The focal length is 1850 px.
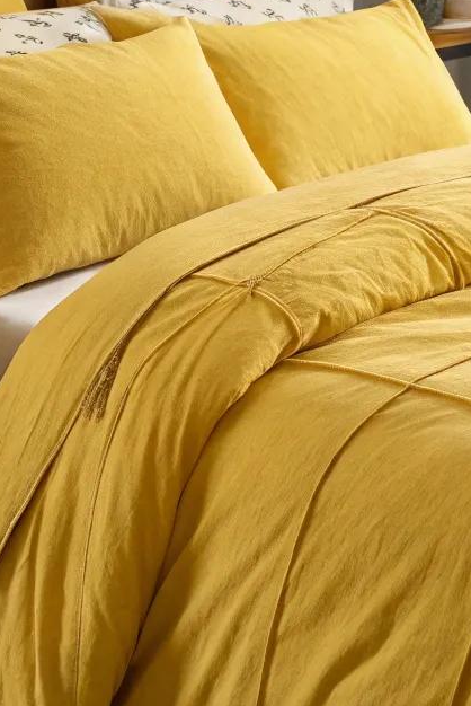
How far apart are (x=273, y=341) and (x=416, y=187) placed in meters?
0.45

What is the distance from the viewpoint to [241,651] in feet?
7.00

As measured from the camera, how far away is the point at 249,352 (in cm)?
219

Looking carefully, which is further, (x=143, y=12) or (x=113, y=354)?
(x=143, y=12)

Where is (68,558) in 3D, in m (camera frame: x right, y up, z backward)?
(-0.20, -0.25, -2.30)

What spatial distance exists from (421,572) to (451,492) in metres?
0.09

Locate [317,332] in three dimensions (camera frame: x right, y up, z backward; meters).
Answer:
(0.10, 0.03, -2.24)

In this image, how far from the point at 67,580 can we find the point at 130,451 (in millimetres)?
190

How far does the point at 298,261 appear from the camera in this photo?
2.29 m

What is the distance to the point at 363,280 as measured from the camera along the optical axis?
2.29 metres

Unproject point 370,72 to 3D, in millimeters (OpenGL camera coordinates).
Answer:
(235, 489, -3203)

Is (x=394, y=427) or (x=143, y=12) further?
(x=143, y=12)

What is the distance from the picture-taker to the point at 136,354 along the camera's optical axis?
2.27 m

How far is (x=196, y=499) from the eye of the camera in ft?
7.28

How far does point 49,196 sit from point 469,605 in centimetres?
108

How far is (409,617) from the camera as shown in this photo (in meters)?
1.96

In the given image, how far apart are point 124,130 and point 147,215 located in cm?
13

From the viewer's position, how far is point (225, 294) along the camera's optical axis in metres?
2.25

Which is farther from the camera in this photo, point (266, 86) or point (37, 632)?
point (266, 86)

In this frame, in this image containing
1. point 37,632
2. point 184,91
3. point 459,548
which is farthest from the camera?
point 184,91

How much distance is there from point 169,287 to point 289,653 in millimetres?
492

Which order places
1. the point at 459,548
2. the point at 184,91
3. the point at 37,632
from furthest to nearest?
1. the point at 184,91
2. the point at 37,632
3. the point at 459,548

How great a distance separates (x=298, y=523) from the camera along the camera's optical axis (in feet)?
6.82
